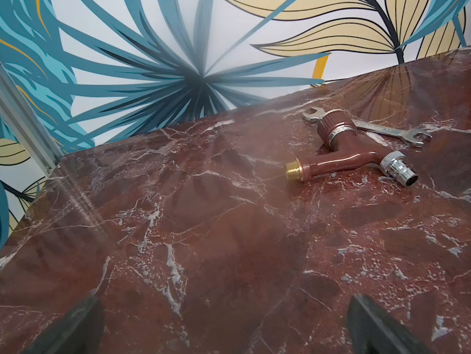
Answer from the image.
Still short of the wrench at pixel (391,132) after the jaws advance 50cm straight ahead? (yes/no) No
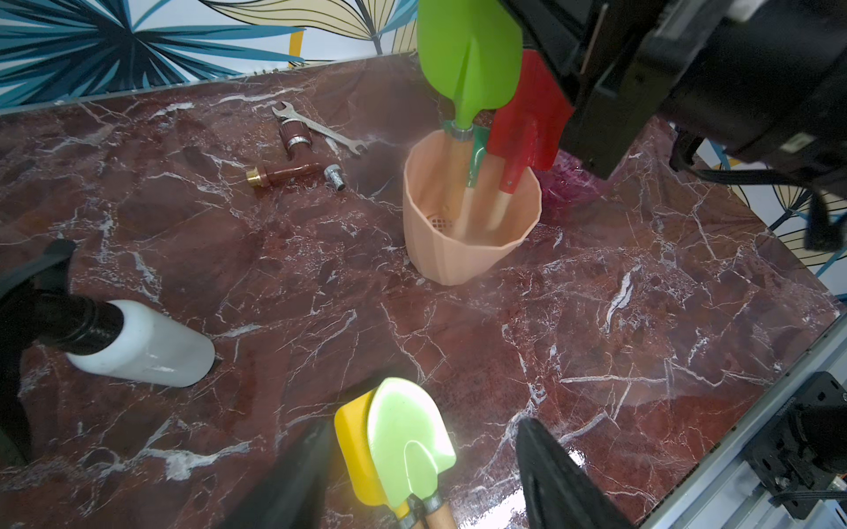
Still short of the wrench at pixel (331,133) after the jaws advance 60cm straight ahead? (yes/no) No
